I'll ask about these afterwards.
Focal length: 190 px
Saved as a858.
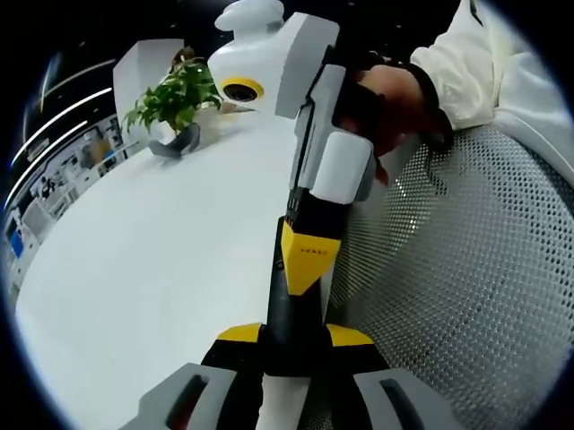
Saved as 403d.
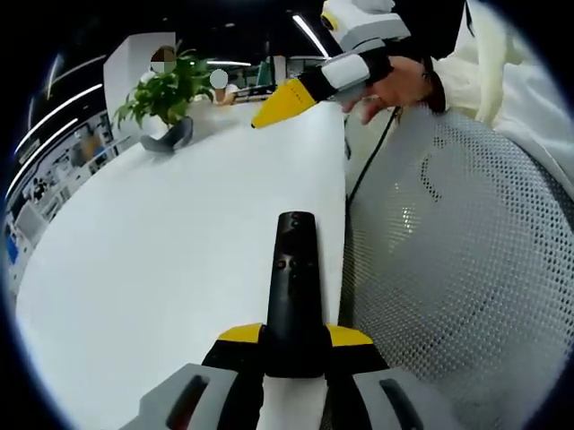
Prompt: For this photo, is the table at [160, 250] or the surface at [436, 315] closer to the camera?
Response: The surface at [436, 315]

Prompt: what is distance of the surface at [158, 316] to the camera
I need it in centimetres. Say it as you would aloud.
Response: Twelve centimetres

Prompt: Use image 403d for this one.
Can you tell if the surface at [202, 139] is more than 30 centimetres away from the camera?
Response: Yes

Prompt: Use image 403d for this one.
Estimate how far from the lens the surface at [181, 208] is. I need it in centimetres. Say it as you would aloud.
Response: Twenty-three centimetres

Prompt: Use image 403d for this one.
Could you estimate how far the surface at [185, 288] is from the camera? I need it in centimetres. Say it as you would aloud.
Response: Fourteen centimetres

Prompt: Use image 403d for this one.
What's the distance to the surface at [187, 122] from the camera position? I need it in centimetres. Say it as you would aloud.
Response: Forty-two centimetres

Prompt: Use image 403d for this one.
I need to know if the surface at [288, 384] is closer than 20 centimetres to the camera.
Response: Yes

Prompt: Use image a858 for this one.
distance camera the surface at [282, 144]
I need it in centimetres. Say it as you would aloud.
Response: Forty-four centimetres

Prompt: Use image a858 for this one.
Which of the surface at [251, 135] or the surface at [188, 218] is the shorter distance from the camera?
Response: The surface at [188, 218]

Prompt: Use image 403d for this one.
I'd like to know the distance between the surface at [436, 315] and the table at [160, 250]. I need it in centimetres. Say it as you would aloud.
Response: Twenty-six centimetres

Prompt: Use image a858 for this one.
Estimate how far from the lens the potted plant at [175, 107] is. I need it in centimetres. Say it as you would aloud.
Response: Forty centimetres

